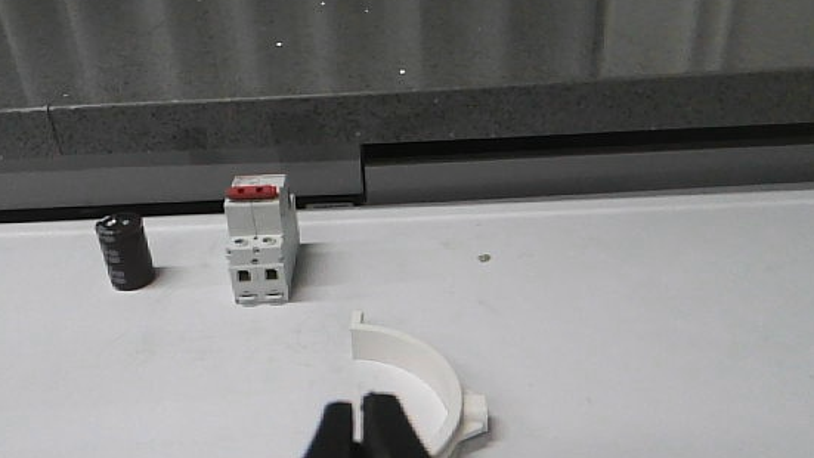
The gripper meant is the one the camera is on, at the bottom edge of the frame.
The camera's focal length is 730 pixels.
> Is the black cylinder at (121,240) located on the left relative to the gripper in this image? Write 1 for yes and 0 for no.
1
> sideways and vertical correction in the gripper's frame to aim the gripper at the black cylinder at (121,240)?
0.156 m to the left / 0.084 m down.
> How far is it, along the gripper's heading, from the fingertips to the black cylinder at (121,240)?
Roughly 0.345 m.
